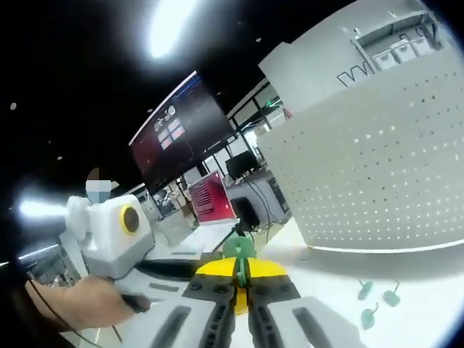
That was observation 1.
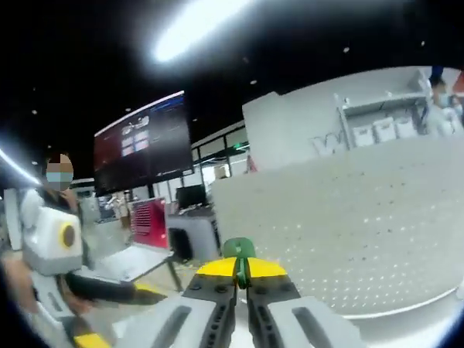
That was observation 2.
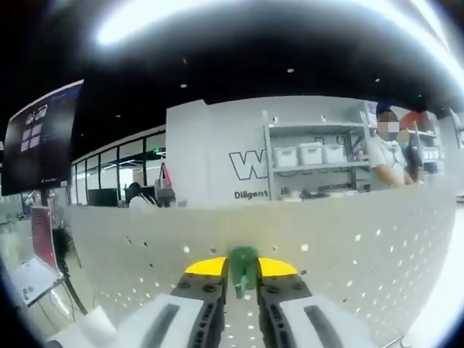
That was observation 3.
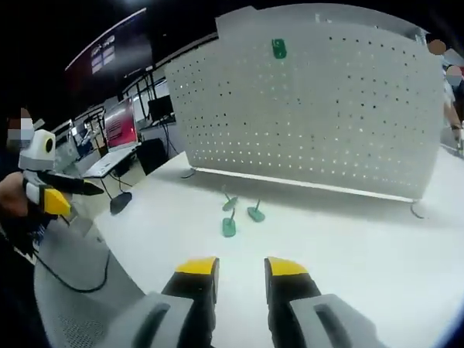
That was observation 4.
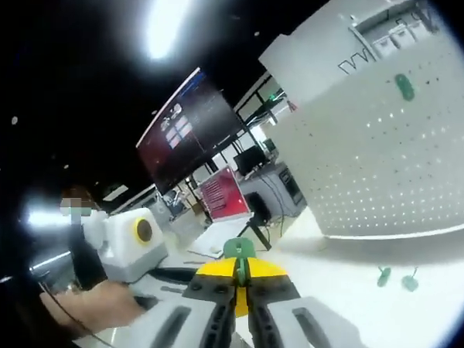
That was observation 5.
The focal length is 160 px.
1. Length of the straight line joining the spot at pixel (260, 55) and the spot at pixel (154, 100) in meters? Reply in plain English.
The 3D distance between the spot at pixel (260, 55) and the spot at pixel (154, 100) comes to 2.133 m.
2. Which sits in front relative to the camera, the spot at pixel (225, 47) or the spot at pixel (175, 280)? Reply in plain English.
In the depth comparison of the spot at pixel (225, 47) and the spot at pixel (175, 280), the closer one is the spot at pixel (175, 280).
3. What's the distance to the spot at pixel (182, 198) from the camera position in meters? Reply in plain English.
The camera is separated from the spot at pixel (182, 198) by 4.842 m.
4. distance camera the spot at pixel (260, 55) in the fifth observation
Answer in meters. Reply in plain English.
The camera is separated from the spot at pixel (260, 55) in the fifth observation by 2.506 m.
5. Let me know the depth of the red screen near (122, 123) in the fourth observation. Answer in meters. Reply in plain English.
Seen from the camera, the red screen near (122, 123) in the fourth observation lies at a depth of 0.668 m.
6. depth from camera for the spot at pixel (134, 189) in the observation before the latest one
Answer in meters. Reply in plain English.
The camera sees the spot at pixel (134, 189) in the observation before the latest one at a depth of 0.542 m.
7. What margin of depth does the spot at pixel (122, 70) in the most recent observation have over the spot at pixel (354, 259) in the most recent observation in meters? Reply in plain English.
From the viewpoint, the spot at pixel (122, 70) in the most recent observation is farther than the spot at pixel (354, 259) in the most recent observation by approximately 1.117 m.
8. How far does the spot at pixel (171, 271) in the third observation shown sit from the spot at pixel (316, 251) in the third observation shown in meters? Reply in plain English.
The distance separating the spot at pixel (316, 251) in the third observation shown and the spot at pixel (171, 271) in the third observation shown is roughly 0.136 m.
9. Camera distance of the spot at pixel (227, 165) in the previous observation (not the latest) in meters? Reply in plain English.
Relative to the camera, the spot at pixel (227, 165) in the previous observation (not the latest) sits at a depth of 0.470 m.
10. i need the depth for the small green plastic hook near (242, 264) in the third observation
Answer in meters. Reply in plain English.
The photo places the small green plastic hook near (242, 264) in the third observation at a depth of 0.112 m.
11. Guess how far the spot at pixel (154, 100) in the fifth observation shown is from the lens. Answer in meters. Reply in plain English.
The spot at pixel (154, 100) in the fifth observation shown sits 2.408 m from the camera.
